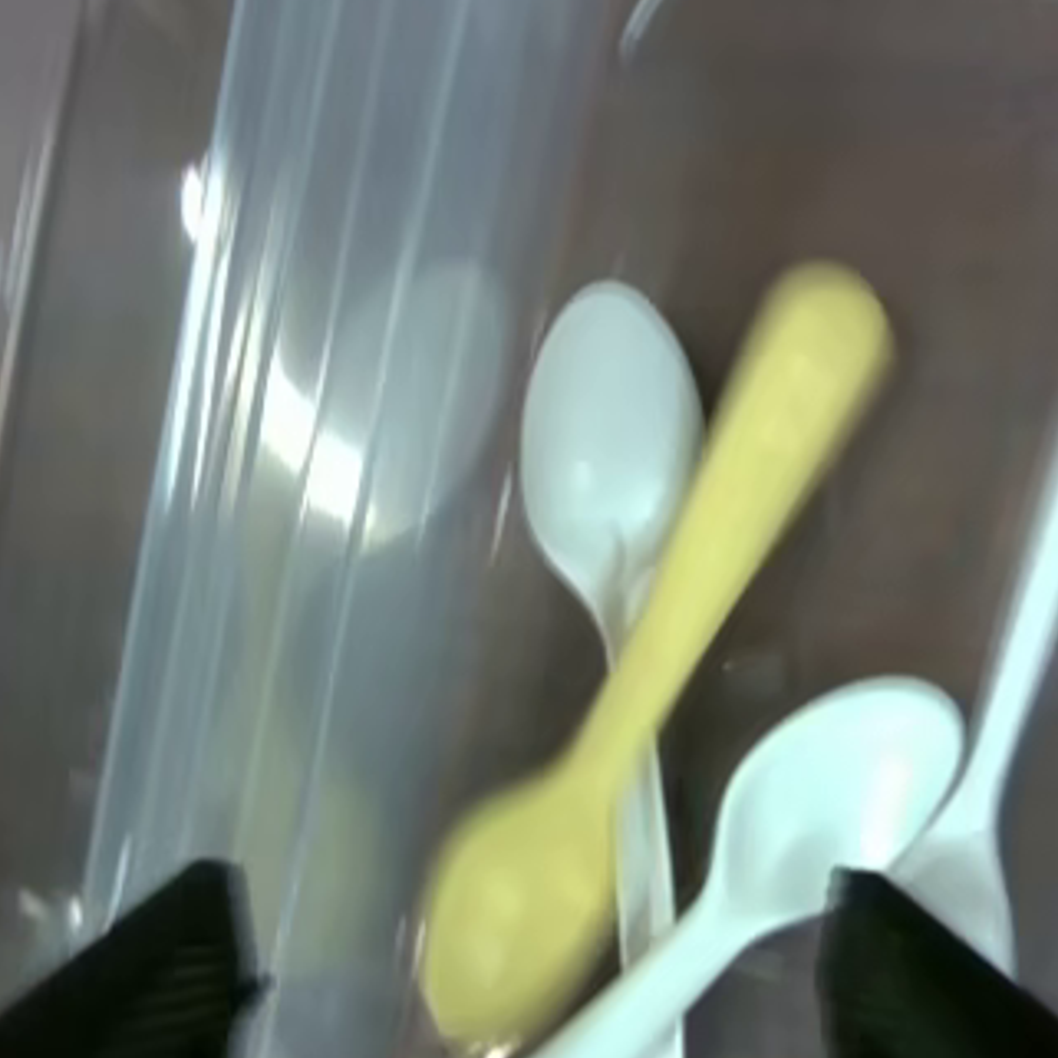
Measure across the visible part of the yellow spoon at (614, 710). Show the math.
True span ~ 16.9 cm
Endpoints: (453, 1040), (832, 267)
Span in the image = sqrt((832 - 453)**2 + (1040 - 267)**2) = 861 px
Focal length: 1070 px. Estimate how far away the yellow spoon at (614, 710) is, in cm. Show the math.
Depth = focal length * true span / span in the image = 1070 * 16.9 / 861 = 21.0 cm
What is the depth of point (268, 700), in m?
0.23
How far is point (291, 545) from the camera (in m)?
0.23
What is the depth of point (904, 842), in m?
0.19
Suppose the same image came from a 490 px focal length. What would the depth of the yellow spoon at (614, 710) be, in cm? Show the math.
Depth = focal length * true span / span in the image = 490 * 16.9 / 861 = 9.6 cm
